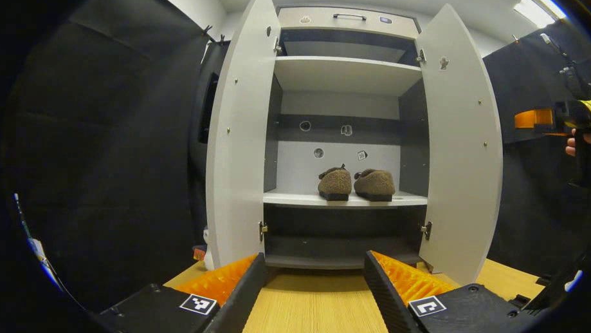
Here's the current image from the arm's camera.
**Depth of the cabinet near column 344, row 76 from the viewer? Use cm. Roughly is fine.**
Approximately 60 cm.

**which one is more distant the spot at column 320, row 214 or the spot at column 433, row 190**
The spot at column 320, row 214 is further.

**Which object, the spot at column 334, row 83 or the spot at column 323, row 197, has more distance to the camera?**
The spot at column 334, row 83 sits farther back.

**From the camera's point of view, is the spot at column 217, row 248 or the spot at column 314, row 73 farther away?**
The spot at column 314, row 73 sits farther back.

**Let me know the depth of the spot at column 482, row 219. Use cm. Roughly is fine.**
Looks like 25 cm.

